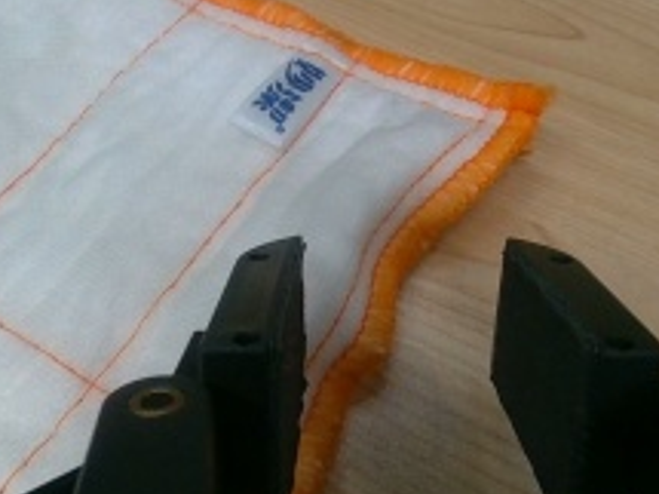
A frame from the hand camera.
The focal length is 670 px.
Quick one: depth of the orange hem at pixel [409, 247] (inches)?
About 5.3 in from the camera.
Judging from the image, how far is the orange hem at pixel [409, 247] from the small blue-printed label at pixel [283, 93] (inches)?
They're about 1.9 in apart.
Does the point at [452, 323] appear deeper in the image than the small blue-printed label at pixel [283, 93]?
no
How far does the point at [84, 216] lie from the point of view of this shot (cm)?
Its depth is about 14.4 cm.
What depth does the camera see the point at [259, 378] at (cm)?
The point at [259, 378] sits about 7.1 cm away.
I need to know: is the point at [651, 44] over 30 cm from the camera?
no
